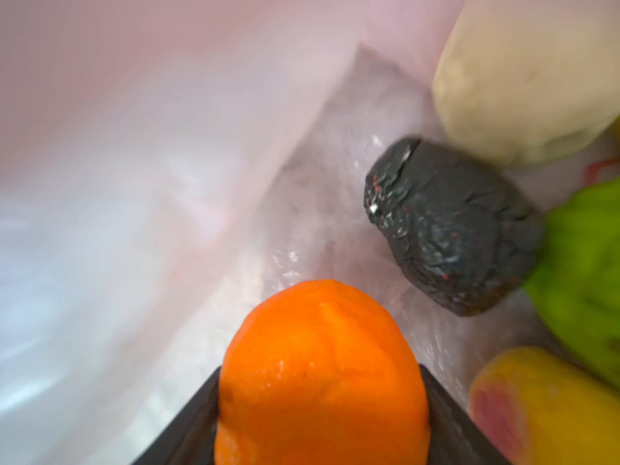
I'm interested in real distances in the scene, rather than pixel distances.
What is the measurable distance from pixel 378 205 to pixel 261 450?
0.086 metres

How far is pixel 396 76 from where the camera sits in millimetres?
145

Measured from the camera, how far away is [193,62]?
174mm

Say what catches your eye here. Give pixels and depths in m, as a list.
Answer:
- orange tangerine (317, 341): 0.075 m
- dark avocado (449, 233): 0.092 m
- green fruit (619, 281): 0.076 m
- yellow-red fruit (550, 402): 0.090 m

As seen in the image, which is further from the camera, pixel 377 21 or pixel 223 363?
pixel 377 21

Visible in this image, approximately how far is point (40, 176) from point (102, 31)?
0.361ft

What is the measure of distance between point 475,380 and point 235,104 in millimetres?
197

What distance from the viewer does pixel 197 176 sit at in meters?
0.173

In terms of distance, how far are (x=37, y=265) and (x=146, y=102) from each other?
0.144 metres

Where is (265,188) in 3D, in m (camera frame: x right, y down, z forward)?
(-0.027, -0.026, 0.163)

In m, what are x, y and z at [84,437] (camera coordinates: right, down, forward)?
(-0.162, 0.138, 0.196)

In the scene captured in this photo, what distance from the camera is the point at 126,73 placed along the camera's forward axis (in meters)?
0.186

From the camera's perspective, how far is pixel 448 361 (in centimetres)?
14.0

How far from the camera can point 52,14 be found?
20.2 centimetres

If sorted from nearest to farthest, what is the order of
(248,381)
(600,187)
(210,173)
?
1. (248,381)
2. (600,187)
3. (210,173)

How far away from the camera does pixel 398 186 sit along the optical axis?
103 mm

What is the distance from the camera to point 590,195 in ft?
0.309

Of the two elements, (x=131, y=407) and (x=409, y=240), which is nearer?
(x=409, y=240)
